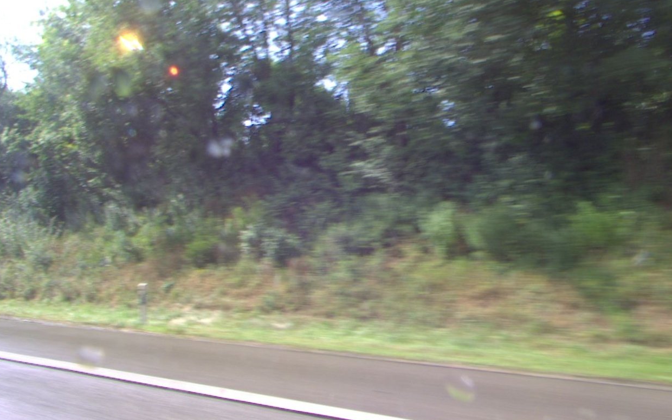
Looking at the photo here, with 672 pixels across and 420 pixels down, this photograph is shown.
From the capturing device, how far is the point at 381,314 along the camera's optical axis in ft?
38.9

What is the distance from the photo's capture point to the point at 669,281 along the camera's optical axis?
9595mm

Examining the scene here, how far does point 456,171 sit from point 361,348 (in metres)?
8.19

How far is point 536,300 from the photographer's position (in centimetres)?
1053

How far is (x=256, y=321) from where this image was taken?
13144 millimetres

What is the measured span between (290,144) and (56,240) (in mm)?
11116

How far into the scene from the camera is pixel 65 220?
2520cm

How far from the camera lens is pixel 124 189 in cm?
2421

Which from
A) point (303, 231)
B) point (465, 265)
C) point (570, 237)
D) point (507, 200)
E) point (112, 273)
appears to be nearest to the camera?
point (570, 237)

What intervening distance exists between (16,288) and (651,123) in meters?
22.4

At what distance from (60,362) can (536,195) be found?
35.9 ft

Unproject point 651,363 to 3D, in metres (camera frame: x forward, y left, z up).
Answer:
(8.12, -4.97, -2.32)

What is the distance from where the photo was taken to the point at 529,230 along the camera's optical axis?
11.7 metres

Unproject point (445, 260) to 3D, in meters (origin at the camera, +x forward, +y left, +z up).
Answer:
(12.89, -2.67, -1.18)

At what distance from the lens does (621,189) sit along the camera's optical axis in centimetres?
1177

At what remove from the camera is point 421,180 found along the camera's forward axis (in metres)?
16.0

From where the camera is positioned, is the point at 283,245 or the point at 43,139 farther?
the point at 43,139

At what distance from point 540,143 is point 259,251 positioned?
346 inches

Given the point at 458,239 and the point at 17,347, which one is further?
the point at 458,239

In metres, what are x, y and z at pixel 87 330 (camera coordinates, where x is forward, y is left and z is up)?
(11.42, 5.35, -2.51)

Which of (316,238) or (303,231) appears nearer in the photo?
(316,238)

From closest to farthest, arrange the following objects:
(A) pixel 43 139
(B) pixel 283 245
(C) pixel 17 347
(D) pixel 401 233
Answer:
(C) pixel 17 347, (D) pixel 401 233, (B) pixel 283 245, (A) pixel 43 139

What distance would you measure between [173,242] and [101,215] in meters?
7.10
